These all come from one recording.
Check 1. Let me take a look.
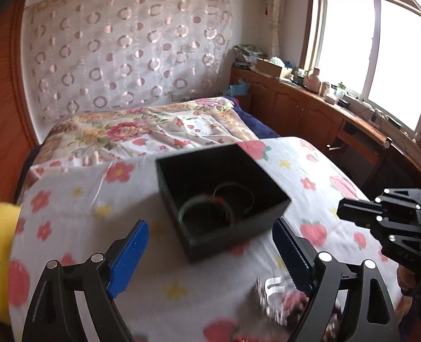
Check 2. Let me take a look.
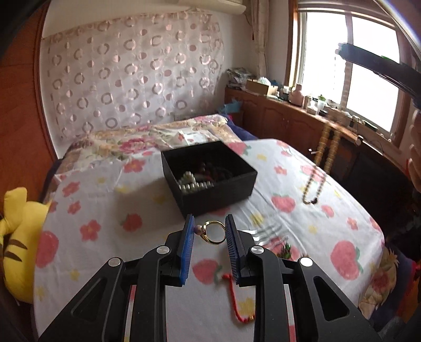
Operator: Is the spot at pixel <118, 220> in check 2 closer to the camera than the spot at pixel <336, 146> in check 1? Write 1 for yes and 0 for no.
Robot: 1
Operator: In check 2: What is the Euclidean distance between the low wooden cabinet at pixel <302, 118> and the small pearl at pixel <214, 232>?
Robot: About 141.2 centimeters.
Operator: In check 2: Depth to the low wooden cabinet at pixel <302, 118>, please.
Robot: About 120.0 centimeters.
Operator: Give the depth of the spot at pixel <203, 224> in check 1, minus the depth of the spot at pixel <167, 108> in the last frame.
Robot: -168.3 centimeters.
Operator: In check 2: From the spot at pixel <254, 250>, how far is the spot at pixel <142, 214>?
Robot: About 21.4 centimeters.
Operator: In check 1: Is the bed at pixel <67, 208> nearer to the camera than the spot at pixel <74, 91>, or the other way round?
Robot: The bed at pixel <67, 208>.
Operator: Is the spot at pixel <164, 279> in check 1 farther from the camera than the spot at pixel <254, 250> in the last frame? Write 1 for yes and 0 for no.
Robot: 1
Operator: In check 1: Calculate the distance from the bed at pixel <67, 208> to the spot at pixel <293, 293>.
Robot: About 33.2 centimeters.
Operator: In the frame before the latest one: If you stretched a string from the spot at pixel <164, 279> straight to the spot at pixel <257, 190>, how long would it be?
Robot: About 16.4 centimeters.
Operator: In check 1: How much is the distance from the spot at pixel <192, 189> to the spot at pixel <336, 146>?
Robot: About 130.9 centimeters.
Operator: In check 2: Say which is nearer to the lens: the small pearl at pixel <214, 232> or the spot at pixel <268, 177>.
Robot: The small pearl at pixel <214, 232>.
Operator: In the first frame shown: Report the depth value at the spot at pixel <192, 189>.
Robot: About 26.1 centimeters.
